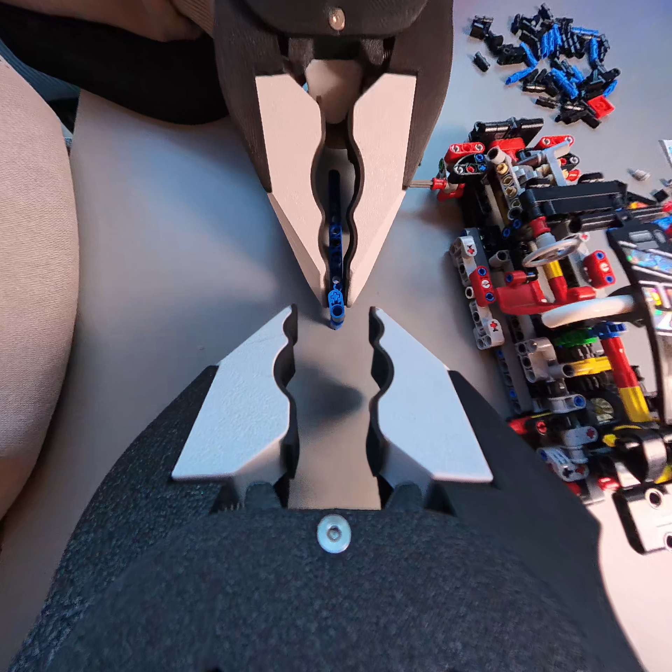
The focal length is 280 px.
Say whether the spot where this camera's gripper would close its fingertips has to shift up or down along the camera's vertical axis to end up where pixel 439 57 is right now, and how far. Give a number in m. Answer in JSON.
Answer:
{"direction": "up", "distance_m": 0.095}

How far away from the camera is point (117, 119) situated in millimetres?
195

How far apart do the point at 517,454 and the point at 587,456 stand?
12.1cm

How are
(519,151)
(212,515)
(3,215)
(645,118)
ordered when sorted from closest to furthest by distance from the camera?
1. (212,515)
2. (3,215)
3. (519,151)
4. (645,118)

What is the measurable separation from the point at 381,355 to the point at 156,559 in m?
0.078

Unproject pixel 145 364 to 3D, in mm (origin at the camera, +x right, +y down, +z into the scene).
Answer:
(-107, 16, 159)

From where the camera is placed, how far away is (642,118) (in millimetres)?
236

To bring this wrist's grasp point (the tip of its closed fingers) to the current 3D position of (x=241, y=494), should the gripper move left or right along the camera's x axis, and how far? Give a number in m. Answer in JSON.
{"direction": "left", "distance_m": 0.022}

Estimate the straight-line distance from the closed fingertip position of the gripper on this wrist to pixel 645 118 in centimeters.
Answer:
31.9

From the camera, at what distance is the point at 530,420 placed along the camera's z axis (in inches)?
5.71

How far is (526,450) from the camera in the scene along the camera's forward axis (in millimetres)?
68

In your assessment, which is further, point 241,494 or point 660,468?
point 660,468

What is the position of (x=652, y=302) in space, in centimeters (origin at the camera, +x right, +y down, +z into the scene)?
(12.7, -1.4, 11.4)

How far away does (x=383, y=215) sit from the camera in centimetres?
13.4

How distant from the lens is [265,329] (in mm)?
113

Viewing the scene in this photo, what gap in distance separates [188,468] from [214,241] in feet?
0.503

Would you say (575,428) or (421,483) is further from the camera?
(575,428)

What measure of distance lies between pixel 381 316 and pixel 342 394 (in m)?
0.061

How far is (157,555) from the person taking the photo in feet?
0.153

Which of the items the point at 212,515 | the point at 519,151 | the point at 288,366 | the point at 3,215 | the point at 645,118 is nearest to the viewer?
the point at 212,515

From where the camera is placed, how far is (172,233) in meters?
0.179

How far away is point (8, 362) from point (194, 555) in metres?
0.154

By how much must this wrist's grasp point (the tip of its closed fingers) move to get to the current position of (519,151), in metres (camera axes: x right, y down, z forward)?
(0.118, -0.104, 0.029)

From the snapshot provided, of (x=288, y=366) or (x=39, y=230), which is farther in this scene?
(x=39, y=230)

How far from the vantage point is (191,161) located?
0.630ft

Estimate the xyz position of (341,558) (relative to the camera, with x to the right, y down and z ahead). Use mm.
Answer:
(1, 37, 47)

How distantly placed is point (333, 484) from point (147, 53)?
29.4cm
